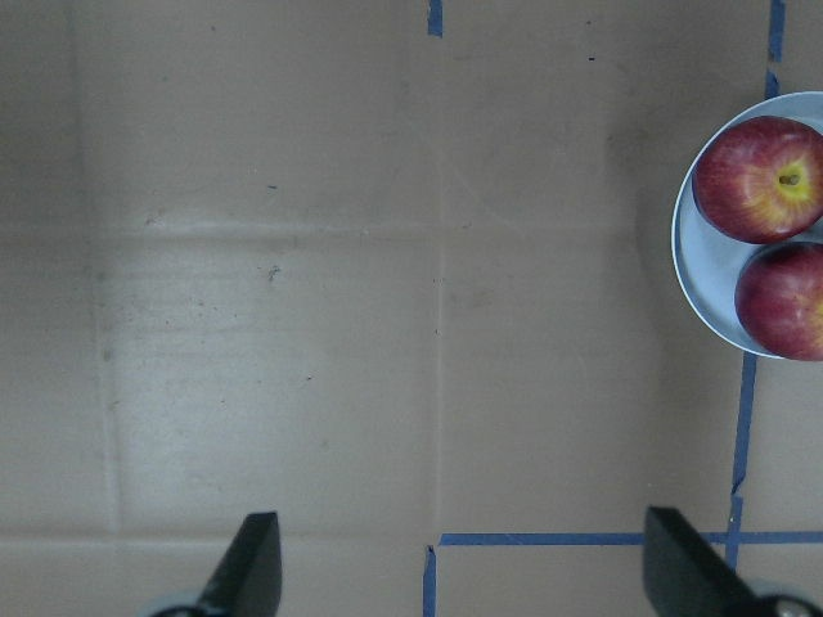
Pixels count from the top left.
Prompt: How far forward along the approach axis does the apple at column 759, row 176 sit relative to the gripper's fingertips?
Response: 211 millimetres.

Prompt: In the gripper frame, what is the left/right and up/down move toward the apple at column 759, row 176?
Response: Right by 193 millimetres, up by 117 millimetres.

